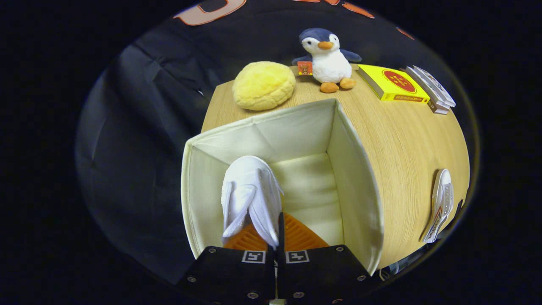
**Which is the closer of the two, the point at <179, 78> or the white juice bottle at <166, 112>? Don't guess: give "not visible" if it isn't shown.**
not visible

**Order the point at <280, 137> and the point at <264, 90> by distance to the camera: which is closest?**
the point at <280, 137>

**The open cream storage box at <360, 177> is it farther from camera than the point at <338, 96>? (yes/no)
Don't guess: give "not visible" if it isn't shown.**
no

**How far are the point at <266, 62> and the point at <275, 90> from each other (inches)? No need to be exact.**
around 4 inches

